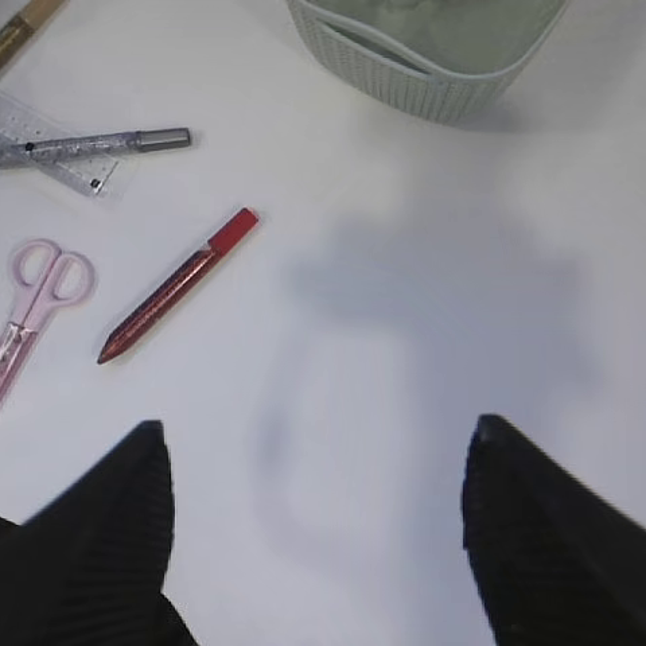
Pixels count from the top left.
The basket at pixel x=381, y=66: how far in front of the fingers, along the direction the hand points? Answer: 27.9 cm
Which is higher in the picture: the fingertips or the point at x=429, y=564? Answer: the fingertips
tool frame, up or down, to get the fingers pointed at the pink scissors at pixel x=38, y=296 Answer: down
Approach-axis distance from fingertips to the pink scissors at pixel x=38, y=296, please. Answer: 28.5 cm
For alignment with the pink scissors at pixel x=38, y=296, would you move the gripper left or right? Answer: left
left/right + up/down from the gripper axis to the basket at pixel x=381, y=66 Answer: 4.2 cm right and 3.8 cm up
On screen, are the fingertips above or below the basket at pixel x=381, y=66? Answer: below
